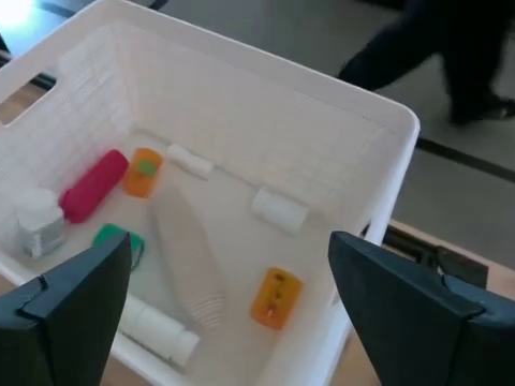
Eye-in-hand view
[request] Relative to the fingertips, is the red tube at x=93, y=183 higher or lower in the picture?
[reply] higher
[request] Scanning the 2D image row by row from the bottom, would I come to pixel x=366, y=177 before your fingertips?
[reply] no
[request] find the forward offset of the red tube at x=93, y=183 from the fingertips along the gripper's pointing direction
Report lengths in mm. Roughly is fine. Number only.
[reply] 352
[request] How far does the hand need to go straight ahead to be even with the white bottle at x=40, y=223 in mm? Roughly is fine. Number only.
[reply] 276
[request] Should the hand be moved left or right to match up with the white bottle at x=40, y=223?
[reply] left
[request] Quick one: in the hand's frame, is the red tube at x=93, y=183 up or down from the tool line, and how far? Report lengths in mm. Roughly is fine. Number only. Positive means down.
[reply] 99
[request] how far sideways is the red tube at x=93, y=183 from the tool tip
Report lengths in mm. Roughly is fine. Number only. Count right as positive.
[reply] -165
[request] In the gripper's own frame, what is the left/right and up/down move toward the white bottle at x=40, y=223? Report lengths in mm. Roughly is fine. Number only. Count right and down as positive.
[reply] -209, 123
